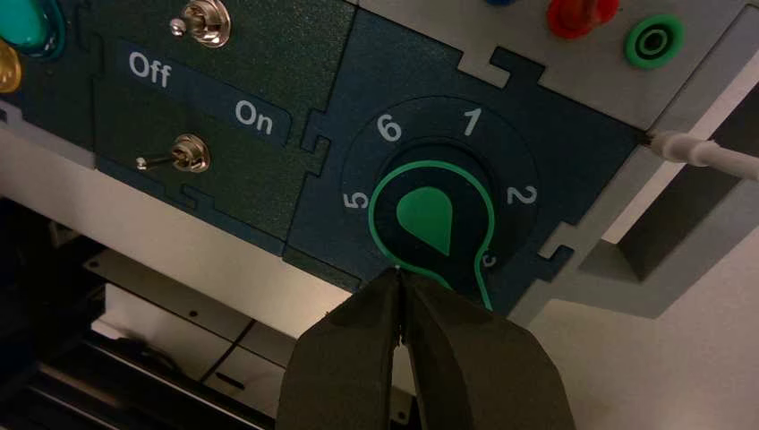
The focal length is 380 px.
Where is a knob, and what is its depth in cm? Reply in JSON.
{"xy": [432, 225], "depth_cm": 12.5}
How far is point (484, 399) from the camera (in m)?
0.07
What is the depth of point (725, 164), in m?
0.08
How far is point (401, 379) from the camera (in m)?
0.32
